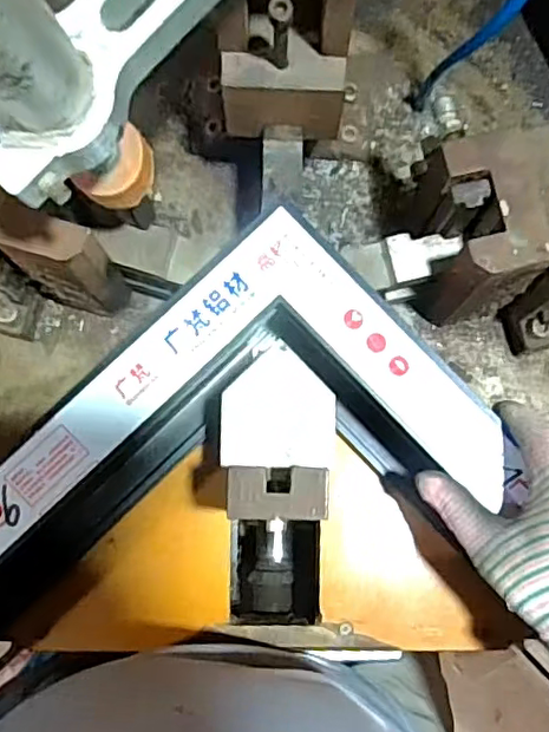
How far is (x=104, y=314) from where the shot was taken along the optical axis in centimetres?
51.1

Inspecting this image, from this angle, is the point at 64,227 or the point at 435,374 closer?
the point at 64,227

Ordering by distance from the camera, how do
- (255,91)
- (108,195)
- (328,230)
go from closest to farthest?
(108,195) → (255,91) → (328,230)

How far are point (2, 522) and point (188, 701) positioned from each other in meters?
0.18

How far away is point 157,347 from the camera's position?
42.7 centimetres

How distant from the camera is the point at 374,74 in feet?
1.78

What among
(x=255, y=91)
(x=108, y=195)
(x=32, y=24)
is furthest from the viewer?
(x=255, y=91)

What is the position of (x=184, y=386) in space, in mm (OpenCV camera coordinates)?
(-54, 14, 427)

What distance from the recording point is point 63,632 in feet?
1.55

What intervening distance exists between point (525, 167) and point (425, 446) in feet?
0.56

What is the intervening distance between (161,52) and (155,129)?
242 millimetres

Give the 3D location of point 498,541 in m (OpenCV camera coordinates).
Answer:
(0.130, 0.101, 0.380)

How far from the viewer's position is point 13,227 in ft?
1.27

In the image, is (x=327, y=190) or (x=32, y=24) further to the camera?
(x=327, y=190)

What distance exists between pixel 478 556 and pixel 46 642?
0.30 metres

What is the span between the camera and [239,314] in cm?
43.2

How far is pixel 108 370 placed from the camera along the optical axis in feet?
1.39

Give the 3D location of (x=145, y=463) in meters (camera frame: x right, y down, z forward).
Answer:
(-0.091, 0.070, 0.490)

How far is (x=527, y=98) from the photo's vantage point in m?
0.54

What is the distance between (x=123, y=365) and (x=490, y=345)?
267 millimetres

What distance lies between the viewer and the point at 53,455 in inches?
16.35

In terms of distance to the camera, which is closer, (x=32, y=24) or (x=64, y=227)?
(x=32, y=24)

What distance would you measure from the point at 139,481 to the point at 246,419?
0.358ft
